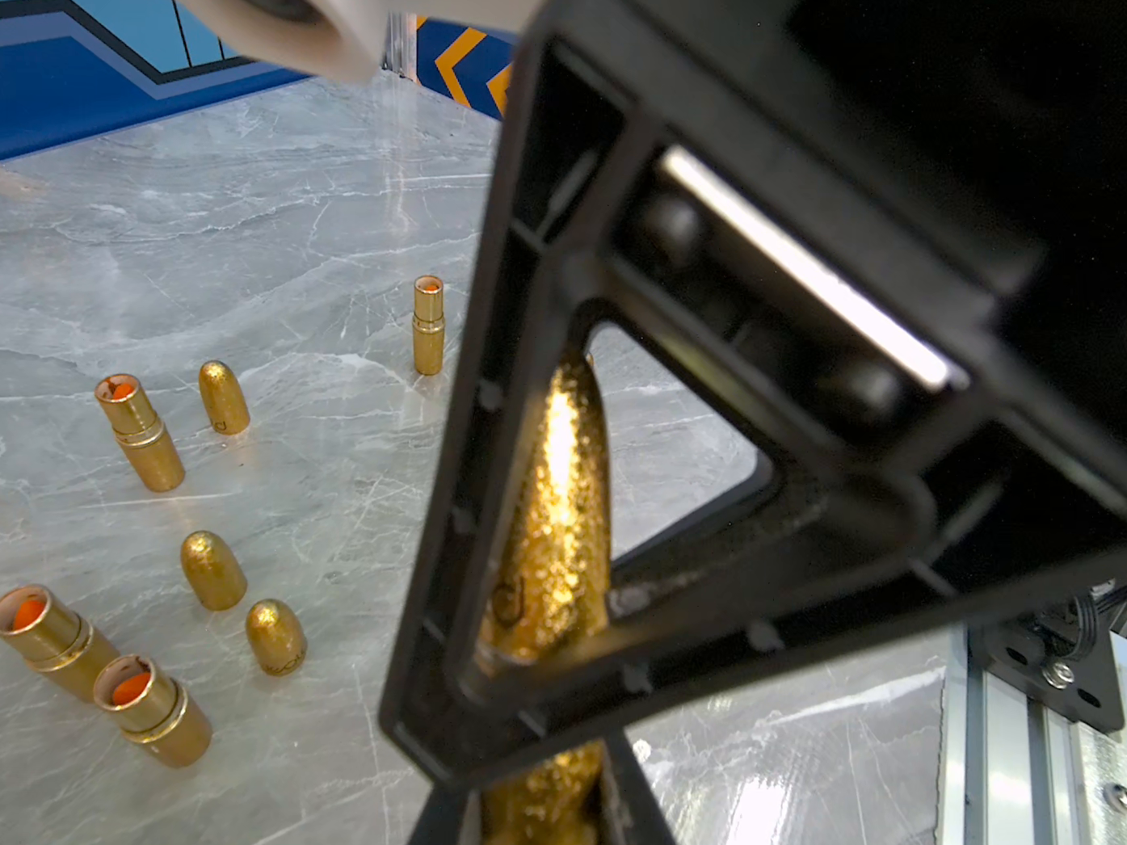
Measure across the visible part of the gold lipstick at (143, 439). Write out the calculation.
Actual size ≈ 5.8 cm
Edge pixels: (112, 375), (169, 490)
Apparent size = sqrt((169 - 112)^2 + (490 - 375)^2) = 128 px
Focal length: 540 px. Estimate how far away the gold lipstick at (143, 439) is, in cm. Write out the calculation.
Depth = focal length * actual size / apparent size = 540 * 5.8 / 128 = 24.5 cm
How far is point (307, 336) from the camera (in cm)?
35.4
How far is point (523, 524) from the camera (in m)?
0.072
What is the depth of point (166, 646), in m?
0.228
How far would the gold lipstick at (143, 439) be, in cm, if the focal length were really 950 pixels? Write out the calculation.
Depth = focal length * actual size / apparent size = 950 * 5.8 / 128 = 43.0 cm
